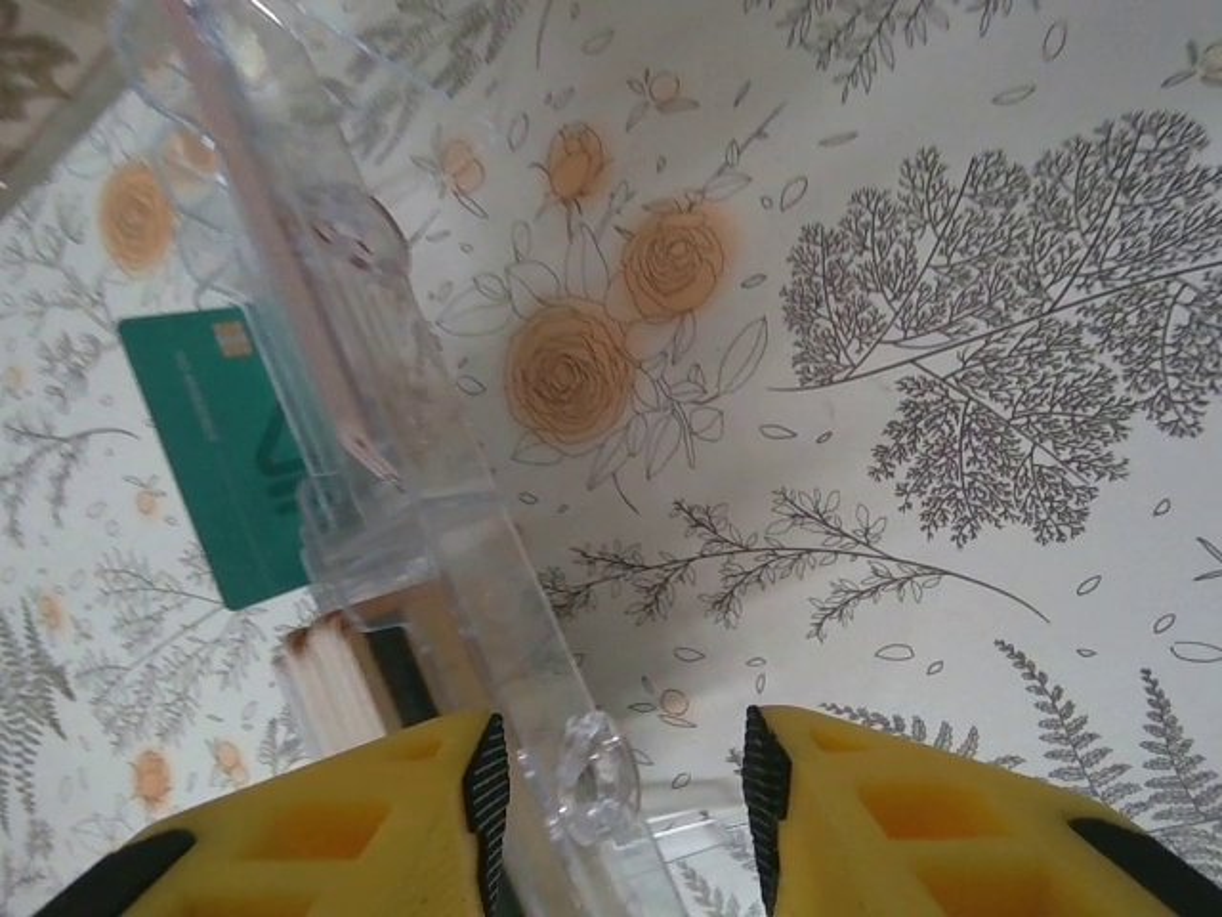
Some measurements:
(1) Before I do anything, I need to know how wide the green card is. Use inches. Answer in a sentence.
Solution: For the green card, the width is 1.3 inches.
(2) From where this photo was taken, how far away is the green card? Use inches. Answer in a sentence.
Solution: From where the picture was taken, the green card is about 8.0 inches away.
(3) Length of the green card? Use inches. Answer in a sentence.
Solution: Measured along its longest side, the green card is about 3.3 inches.
